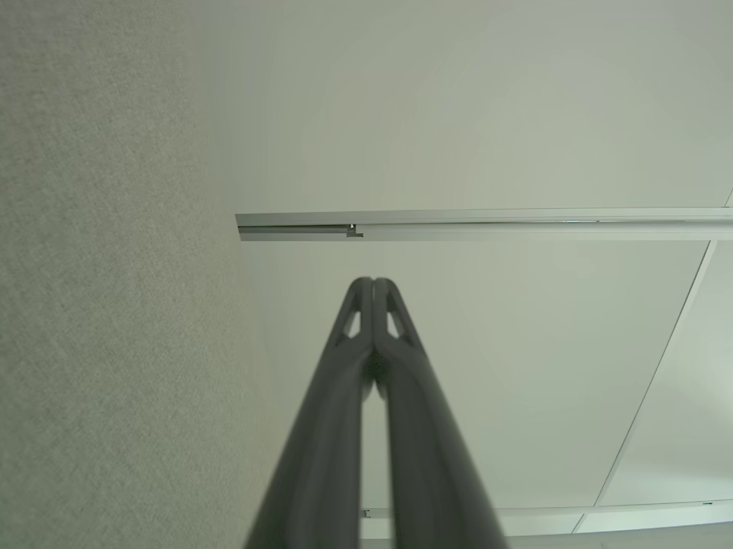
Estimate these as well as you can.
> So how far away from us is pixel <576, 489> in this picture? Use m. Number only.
1.192
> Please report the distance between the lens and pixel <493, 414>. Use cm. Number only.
102.4
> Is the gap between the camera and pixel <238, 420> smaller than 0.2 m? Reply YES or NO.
NO
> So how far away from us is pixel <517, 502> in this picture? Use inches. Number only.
48.3
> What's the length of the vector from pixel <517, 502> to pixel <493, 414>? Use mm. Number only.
450
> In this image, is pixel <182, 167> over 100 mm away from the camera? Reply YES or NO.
YES
